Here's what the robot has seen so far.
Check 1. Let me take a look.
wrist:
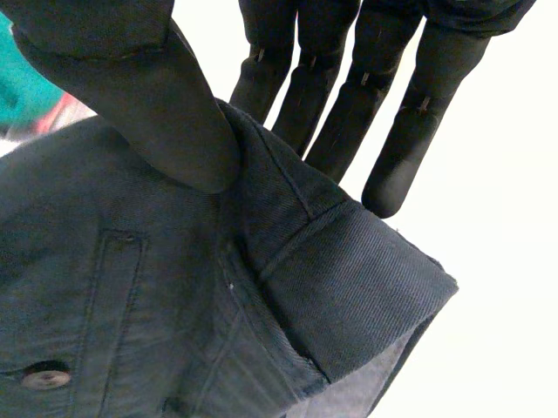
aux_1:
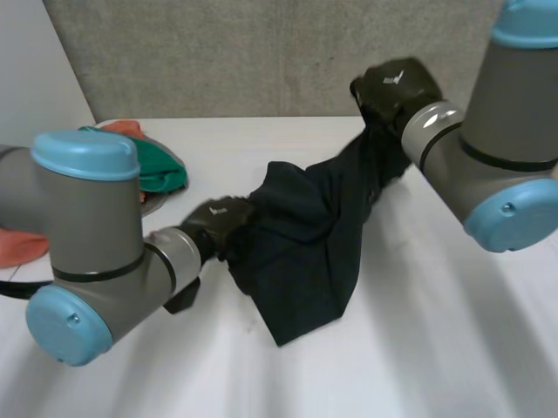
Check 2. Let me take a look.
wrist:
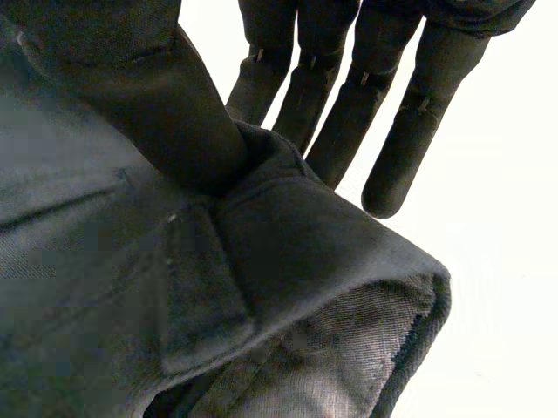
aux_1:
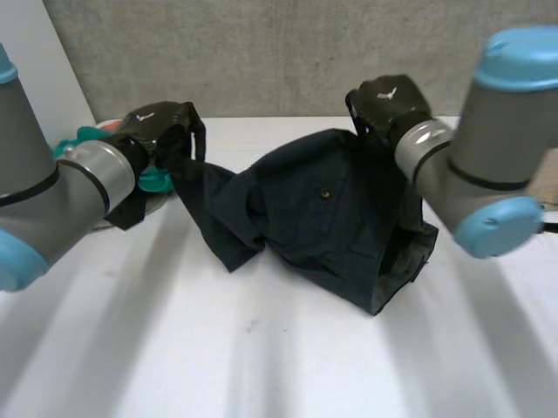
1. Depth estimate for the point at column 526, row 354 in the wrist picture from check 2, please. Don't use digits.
forty-nine centimetres
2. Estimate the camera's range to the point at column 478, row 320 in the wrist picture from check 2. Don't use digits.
fifty-one centimetres
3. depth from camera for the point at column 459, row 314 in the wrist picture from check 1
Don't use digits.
fifty-four centimetres
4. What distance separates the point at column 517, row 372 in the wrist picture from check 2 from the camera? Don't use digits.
forty-nine centimetres
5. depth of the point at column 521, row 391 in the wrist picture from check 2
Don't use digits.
forty-nine centimetres
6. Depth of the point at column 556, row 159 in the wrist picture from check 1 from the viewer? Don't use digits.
forty-nine centimetres
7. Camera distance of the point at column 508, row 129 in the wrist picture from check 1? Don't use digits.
fifty-one centimetres
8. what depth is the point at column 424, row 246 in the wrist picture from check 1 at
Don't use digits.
fifty-six centimetres
